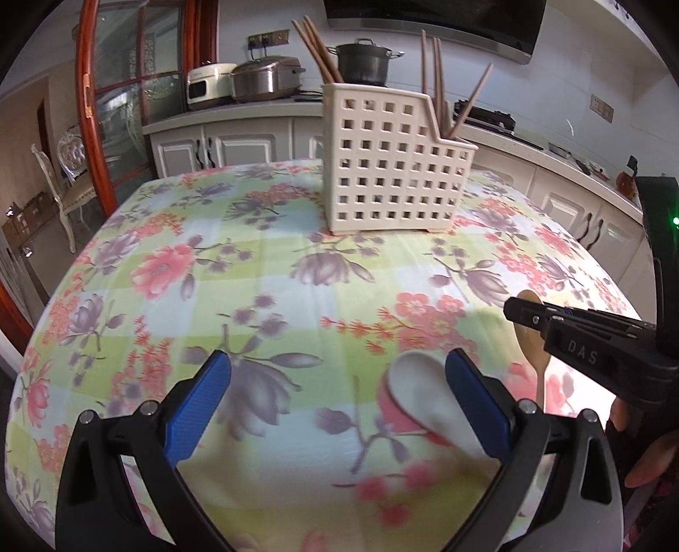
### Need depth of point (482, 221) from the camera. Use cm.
Approximately 32.0 cm.

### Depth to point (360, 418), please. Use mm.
The depth is 134 mm.

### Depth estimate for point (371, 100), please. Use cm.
Depth: 17.6 cm.

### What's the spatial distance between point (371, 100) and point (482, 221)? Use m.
They're about 0.235 m apart.

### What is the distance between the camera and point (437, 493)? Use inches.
Approximately 3.9 in.

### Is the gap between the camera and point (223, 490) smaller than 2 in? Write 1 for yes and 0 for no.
0

